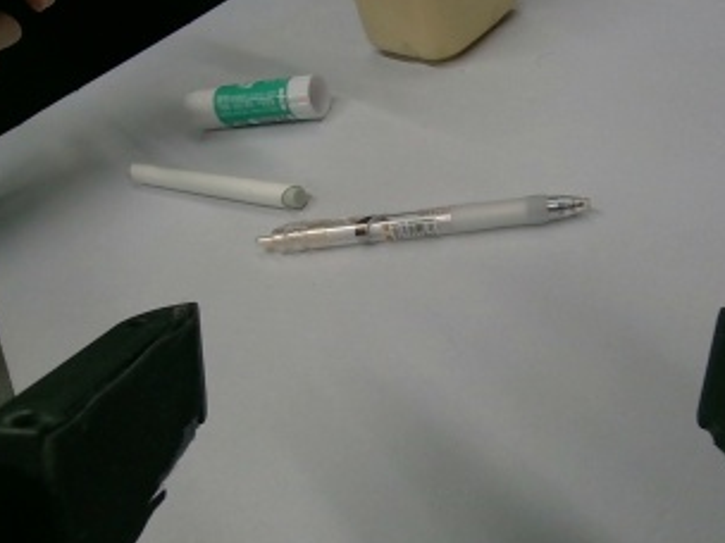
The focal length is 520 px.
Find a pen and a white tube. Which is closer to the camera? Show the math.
Pen: pixel (533, 210), depth ≈ 20.3 cm
White tube: pixel (244, 191), depth ≈ 27.2 cm
Compare the depths: 20.3 < 27.2
Closer to the camera: pen
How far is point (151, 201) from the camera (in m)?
0.315
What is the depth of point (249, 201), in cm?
27.4
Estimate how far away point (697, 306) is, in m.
0.163
